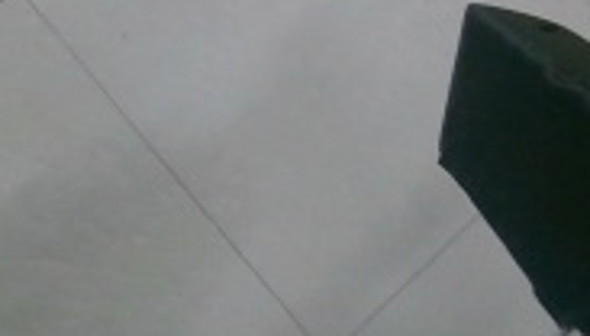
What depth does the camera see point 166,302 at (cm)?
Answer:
12.3
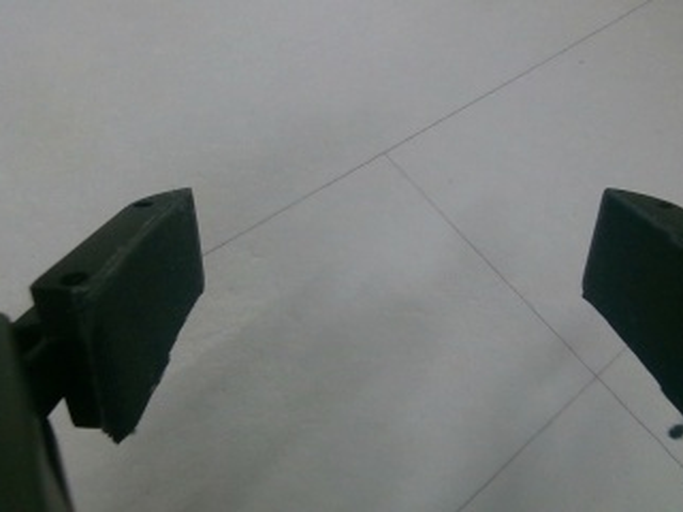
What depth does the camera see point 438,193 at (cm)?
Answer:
14.9
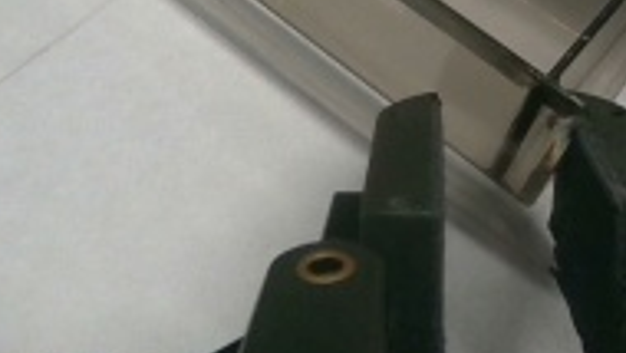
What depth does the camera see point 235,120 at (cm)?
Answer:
12.2
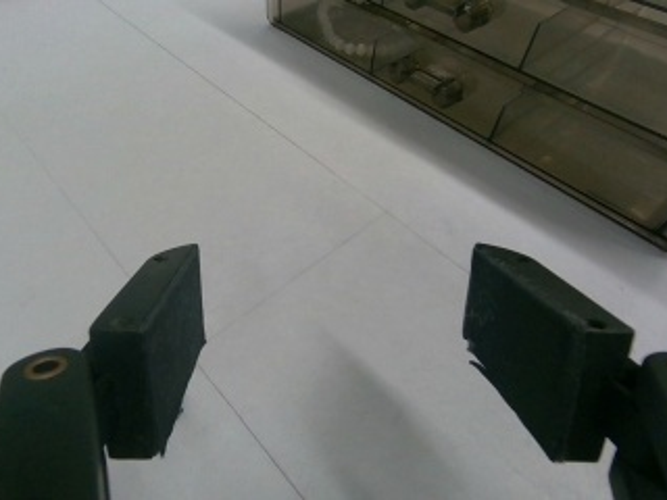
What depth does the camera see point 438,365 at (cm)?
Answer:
14.5
